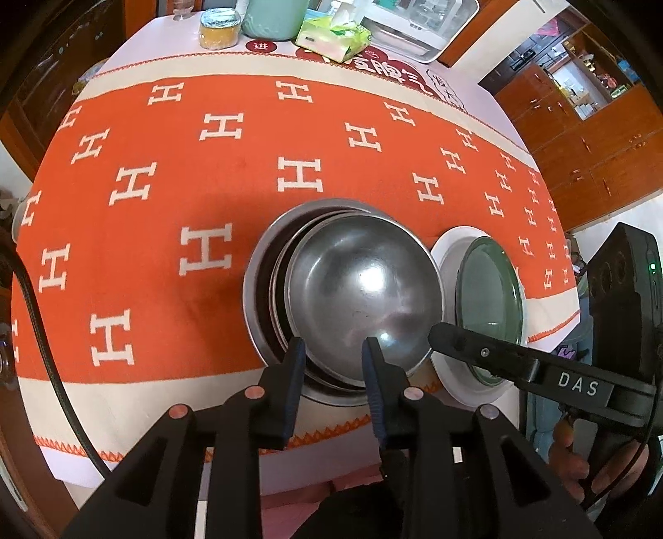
Would the surface at <452, 252> be farther from the viewpoint than the surface at <260, 300>?
Yes
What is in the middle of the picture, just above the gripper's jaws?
A stack of metal bowls
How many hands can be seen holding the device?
One hand is visible, at the lower right.
Which lies at a shorter distance from the camera: the orange cloth at pixel <165, 174> or the surface at <452, 219>?
The orange cloth at pixel <165, 174>
Which one is deeper in the image, the surface at <444, 244> or the surface at <381, 257>?
The surface at <444, 244>
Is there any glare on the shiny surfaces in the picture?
Yes, there are bright reflections inside the top metal bowl.
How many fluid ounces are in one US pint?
16 fluid ounces
